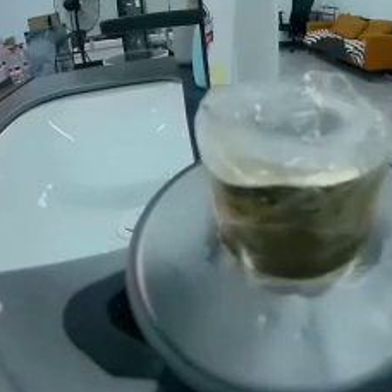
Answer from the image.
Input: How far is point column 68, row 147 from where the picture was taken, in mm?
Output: It's 376 mm away.
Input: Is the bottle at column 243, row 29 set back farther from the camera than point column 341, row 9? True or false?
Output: false
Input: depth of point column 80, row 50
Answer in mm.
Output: Somewhere near 3532 mm.
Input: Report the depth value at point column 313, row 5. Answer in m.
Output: About 3.613 m.
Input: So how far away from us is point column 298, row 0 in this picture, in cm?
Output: 347.6 cm, roughly.
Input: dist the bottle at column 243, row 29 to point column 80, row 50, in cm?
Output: They're about 427.9 cm apart.
